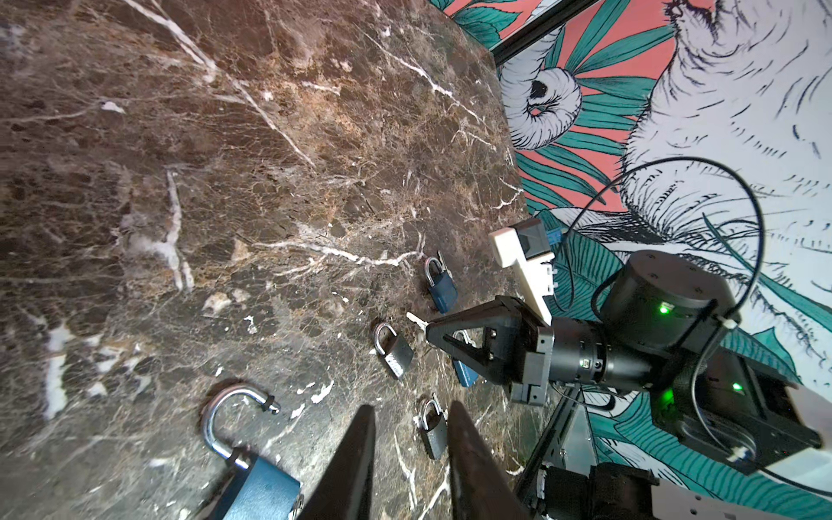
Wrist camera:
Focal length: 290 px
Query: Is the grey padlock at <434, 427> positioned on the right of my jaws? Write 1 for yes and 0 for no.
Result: 1
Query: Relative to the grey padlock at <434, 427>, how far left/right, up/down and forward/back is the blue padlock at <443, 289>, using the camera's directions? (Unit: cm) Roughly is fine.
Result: Right by 1 centimetre, up by 13 centimetres and forward by 5 centimetres
